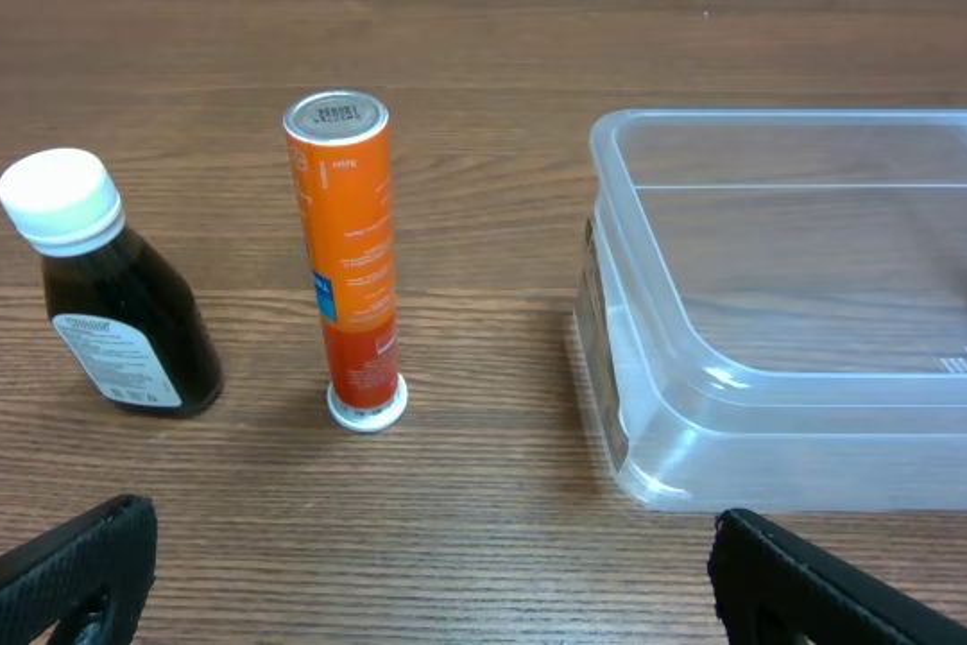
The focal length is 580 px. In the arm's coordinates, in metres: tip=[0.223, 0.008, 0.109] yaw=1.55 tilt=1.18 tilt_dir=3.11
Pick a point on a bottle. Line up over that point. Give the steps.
Bottle: pixel (126, 319)
Going straight down, the gripper lands: below the image
Error right in the image ≈ -0.104 m
Error up in the image ≈ 0.095 m
Image right, in the arm's axes = (cos(yaw), sin(yaw)) = (cos(1.55), sin(1.55)) = (0.021, 1.000)
Image up, in the arm's axes = (-sin(yaw), cos(yaw)) = (-1.000, 0.021)
Move = error right * image right + error up * image up = -0.104 * (0.021, 1.000) + 0.095 * (-1.000, 0.021) = (-0.097, -0.102) m
Target = tip + move = (0.223, 0.008) + (-0.097, -0.102) = (0.126, -0.094) m
Length of the move = sqrt((-0.097)^2 + (-0.102)^2) = 0.141 m
Lined up before the move (within 0.02 m)? 0.141 >= 0.02, so no
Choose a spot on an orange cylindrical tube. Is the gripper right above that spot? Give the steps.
Orange cylindrical tube: pixel (335, 122)
Going straight down, the gripper lands: below the image
Error right in the image ≈ -0.025 m
Error up in the image ≈ 0.100 m
Image right, in the arm's axes = (cos(yaw), sin(yaw)) = (cos(1.55), sin(1.55)) = (0.021, 1.000)
Image up, in the arm's axes = (-sin(yaw), cos(yaw)) = (-1.000, 0.021)
Move = error right * image right + error up * image up = -0.025 * (0.021, 1.000) + 0.100 * (-1.000, 0.021) = (-0.101, -0.023) m
Target = tip + move = (0.223, 0.008) + (-0.101, -0.023) = (0.122, -0.015) m
Length of the move = sqrt((-0.101)^2 + (-0.023)^2) = 0.104 m
Lined up (within 0.02 m)? 0.104 >= 0.02, so no
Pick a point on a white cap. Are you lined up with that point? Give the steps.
White cap: pixel (58, 190)
Going straight down, the gripper lands: below the image
Error right in the image ≈ -0.109 m
Error up in the image ≈ 0.103 m
Image right, in the arm's axes = (cos(yaw), sin(yaw)) = (cos(1.55), sin(1.55)) = (0.021, 1.000)
Image up, in the arm's axes = (-sin(yaw), cos(yaw)) = (-1.000, 0.021)
Move = error right * image right + error up * image up = -0.109 * (0.021, 1.000) + 0.103 * (-1.000, 0.021) = (-0.105, -0.107) m
Target = tip + move = (0.223, 0.008) + (-0.105, -0.107) = (0.118, -0.099) m
Length of the move = sqrt((-0.105)^2 + (-0.107)^2) = 0.150 m
Lined up (within 0.02 m)? 0.150 >= 0.02, so no
